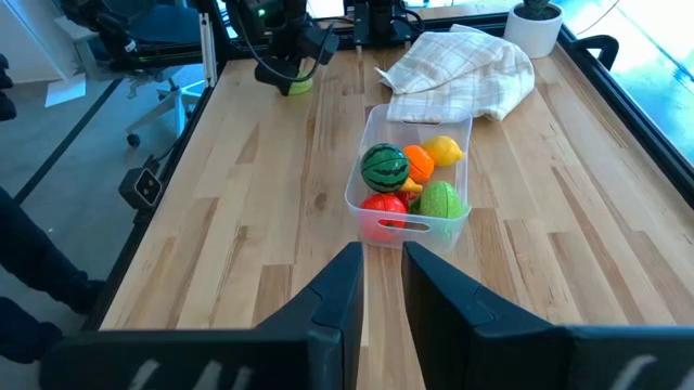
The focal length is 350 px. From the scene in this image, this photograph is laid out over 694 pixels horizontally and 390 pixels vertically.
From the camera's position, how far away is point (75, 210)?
5.933ft

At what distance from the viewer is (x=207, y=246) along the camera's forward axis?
464 mm

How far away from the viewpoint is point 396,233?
41.3cm

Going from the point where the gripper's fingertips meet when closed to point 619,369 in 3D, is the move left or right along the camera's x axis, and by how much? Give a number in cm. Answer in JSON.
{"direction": "right", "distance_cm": 1.7}

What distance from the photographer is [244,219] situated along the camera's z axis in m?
0.49

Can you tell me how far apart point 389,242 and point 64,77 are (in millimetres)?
3548

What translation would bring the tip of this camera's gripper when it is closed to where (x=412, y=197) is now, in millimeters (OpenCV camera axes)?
(67, -17, 348)

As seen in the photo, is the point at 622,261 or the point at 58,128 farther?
the point at 58,128

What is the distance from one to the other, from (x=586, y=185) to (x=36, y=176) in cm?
263.8

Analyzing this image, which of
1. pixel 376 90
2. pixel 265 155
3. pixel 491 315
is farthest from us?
pixel 376 90

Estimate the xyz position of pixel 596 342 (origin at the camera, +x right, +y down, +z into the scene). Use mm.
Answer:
(24, 15, 34)

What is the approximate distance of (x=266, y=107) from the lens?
66.3 cm

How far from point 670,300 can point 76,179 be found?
250.0 cm

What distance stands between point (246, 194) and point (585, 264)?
0.45m

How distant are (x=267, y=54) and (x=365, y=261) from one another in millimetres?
384

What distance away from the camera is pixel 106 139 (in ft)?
7.22

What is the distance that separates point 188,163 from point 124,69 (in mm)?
446

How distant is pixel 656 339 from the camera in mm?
34

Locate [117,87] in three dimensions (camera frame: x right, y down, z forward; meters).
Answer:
(-1.777, -0.824, 2.620)

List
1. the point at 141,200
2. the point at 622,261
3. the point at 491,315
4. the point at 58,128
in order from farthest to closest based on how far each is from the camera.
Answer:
the point at 58,128, the point at 141,200, the point at 622,261, the point at 491,315

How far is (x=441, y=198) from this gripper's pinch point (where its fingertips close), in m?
0.32

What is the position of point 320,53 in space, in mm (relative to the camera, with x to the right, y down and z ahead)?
(-53, -232, 570)

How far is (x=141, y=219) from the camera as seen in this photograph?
0.51 metres

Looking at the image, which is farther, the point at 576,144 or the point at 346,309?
the point at 576,144

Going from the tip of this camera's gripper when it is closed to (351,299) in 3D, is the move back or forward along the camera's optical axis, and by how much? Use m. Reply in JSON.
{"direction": "back", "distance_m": 0.039}

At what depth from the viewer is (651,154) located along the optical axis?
0.49 meters
